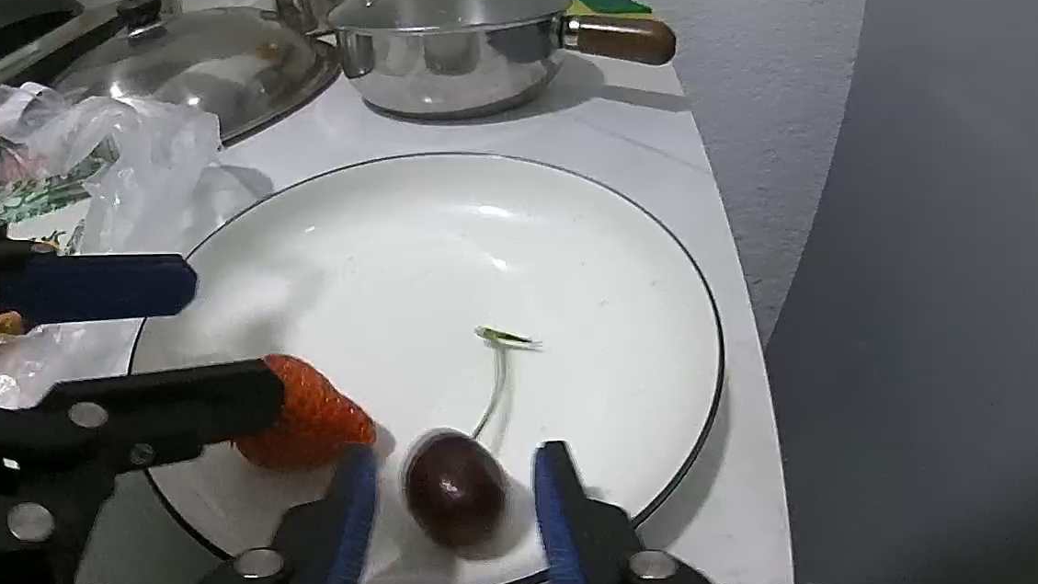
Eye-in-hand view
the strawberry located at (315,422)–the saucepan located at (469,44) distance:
24.3 centimetres
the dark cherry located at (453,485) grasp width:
2.5 centimetres
